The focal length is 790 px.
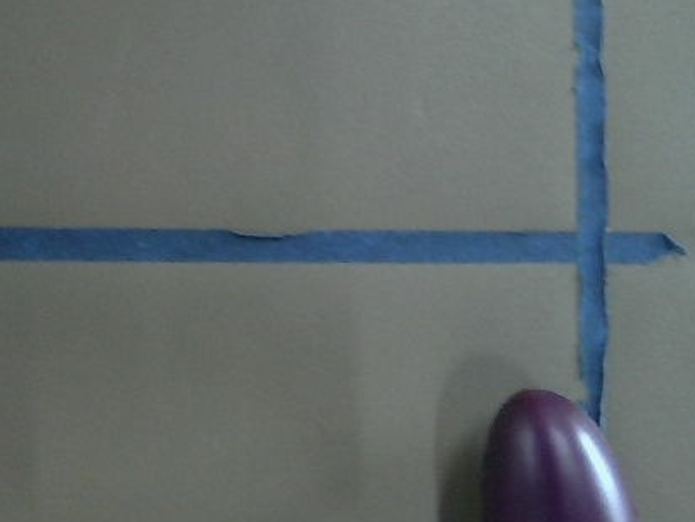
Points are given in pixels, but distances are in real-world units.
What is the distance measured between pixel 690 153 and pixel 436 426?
118 millimetres

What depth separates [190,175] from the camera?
9.19 inches

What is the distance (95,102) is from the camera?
0.762 feet

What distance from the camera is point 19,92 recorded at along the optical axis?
23.0cm

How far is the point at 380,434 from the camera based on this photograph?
23.1 cm

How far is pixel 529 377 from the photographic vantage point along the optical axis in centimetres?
23.8

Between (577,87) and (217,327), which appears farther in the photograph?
(577,87)

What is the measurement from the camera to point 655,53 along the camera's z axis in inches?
10.04

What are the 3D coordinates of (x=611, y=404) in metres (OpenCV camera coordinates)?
(0.080, 0.044, 0.241)

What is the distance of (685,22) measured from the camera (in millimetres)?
257

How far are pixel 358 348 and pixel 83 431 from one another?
83 millimetres

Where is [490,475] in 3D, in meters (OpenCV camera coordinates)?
(0.039, 0.058, 0.212)

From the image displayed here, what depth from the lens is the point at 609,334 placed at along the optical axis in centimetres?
24.3

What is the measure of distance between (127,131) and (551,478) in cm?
15.4

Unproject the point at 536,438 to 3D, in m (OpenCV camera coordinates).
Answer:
(0.050, 0.047, 0.208)

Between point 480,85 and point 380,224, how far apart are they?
0.054 metres

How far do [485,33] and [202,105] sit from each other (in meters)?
0.090

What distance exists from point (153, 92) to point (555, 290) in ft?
0.442

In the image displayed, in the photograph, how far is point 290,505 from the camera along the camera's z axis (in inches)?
8.89
